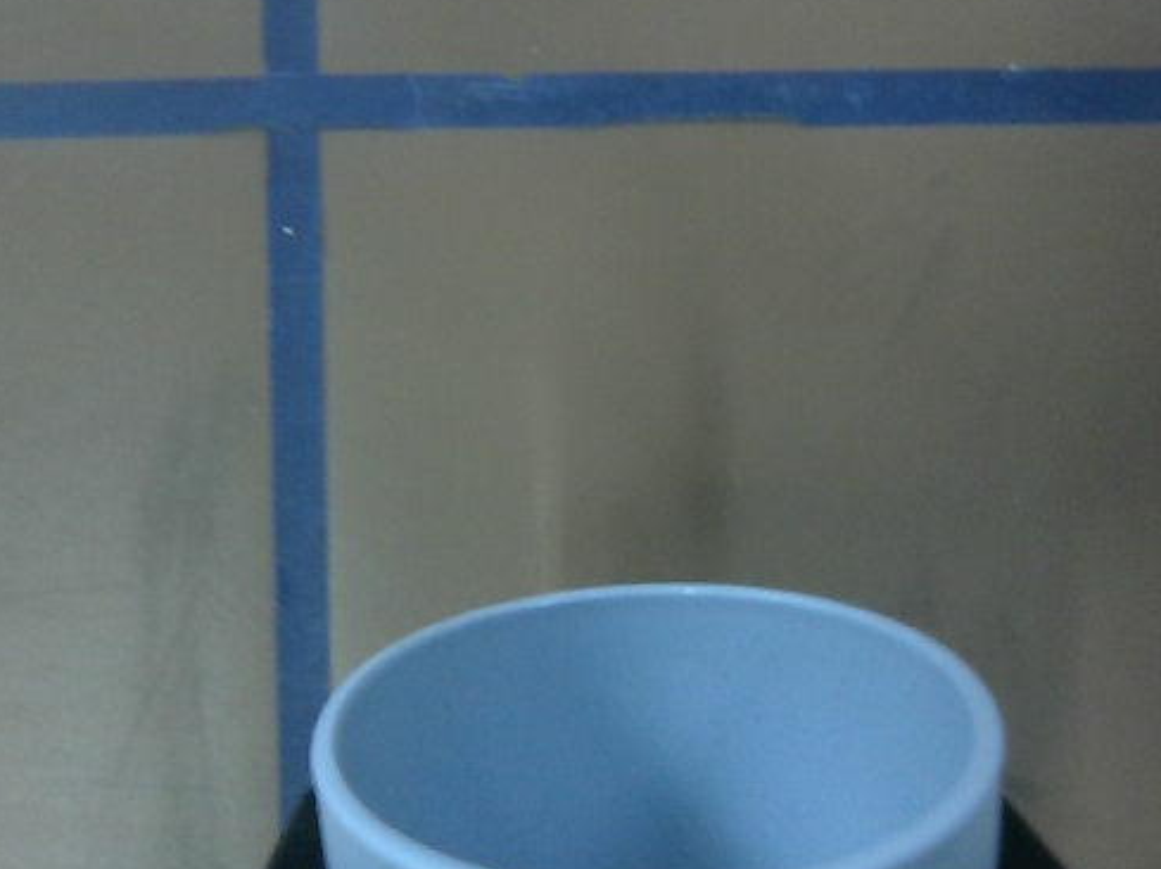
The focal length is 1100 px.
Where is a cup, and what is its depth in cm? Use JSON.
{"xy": [668, 787], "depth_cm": 15.8}
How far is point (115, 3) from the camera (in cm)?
20.6
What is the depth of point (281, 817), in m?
0.210
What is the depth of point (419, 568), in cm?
20.8
